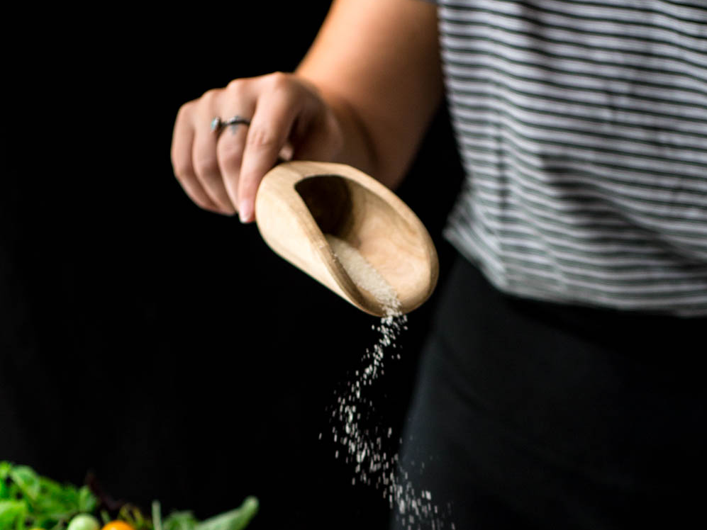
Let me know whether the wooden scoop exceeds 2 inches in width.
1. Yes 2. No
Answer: 1.
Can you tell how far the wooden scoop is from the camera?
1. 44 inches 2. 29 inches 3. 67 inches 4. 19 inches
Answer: 1.
